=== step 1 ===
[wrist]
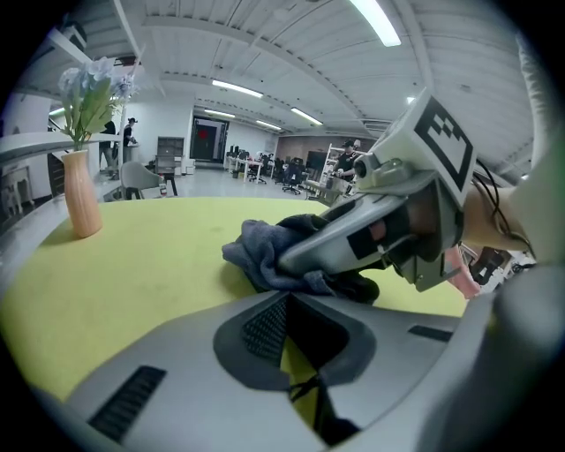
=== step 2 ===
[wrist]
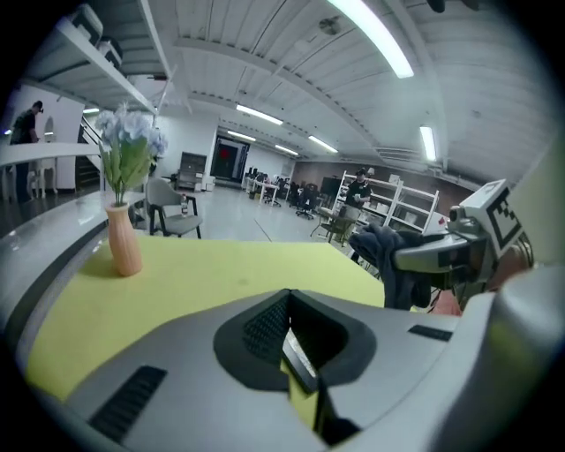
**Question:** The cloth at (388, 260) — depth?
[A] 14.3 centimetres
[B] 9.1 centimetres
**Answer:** A

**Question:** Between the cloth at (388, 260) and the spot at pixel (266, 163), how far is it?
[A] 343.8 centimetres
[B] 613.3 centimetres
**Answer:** B

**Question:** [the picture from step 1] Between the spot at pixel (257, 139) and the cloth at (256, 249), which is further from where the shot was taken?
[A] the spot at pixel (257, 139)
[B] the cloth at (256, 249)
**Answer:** A

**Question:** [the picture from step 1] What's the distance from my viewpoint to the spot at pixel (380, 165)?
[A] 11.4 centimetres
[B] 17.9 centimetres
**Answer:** A

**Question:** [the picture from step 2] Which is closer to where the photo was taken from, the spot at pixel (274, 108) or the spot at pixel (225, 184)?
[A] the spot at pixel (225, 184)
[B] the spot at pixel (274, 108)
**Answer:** B

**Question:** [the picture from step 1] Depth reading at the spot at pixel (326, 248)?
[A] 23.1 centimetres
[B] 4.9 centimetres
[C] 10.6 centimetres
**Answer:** C

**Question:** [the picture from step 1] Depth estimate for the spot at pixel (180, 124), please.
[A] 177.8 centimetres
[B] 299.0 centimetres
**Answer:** B

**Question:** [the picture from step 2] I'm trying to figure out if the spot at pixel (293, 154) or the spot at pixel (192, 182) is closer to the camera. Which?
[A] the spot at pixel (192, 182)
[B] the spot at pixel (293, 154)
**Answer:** A

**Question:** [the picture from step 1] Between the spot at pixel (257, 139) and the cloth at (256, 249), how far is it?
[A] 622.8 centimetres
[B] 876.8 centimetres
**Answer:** A

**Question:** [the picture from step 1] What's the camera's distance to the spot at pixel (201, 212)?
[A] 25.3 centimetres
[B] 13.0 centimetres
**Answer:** A

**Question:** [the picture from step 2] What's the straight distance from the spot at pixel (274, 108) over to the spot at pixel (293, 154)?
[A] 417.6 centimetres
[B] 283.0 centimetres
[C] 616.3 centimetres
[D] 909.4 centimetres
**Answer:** B

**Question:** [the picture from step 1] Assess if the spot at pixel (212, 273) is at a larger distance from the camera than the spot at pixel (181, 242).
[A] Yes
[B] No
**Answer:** B

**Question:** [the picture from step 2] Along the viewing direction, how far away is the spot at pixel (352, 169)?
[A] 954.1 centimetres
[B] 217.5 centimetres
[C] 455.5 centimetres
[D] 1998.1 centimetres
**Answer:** C

